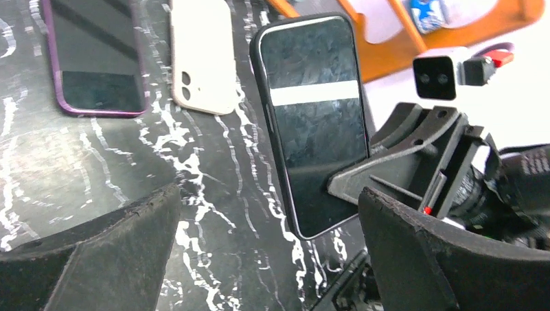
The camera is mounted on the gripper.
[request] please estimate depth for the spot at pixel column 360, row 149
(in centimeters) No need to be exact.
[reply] 22
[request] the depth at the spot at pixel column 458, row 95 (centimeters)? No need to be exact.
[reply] 25
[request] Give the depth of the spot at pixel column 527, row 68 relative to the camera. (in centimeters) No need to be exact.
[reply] 52
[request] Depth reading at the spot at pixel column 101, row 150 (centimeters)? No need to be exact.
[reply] 25
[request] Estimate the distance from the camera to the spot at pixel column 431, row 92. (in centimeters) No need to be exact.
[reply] 27
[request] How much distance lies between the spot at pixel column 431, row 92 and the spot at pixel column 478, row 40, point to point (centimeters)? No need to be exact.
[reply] 27
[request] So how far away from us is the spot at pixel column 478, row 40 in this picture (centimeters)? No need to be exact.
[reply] 45
